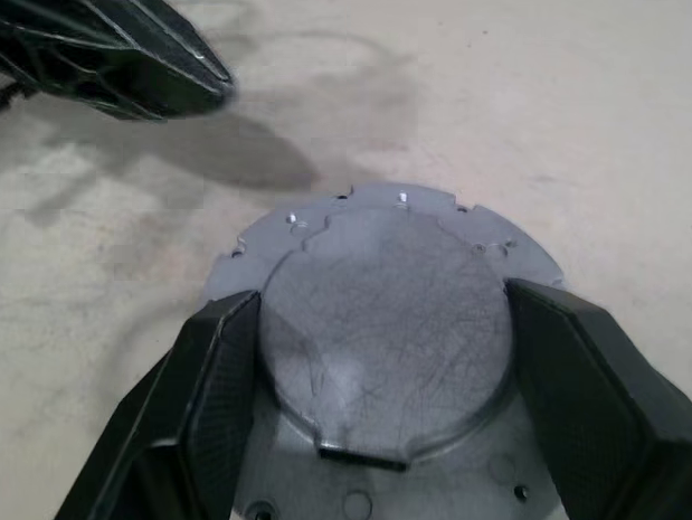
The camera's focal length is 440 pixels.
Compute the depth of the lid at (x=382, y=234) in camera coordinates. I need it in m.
Close to 0.112m.
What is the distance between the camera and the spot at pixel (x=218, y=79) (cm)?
It's 10.1cm away.
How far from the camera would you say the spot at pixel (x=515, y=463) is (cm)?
It's about 8.5cm away.
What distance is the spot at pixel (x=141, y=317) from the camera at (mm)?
140mm.
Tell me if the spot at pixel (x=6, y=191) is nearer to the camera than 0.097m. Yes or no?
no
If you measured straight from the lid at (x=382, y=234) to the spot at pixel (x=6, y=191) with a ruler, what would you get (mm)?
Approximately 157mm.
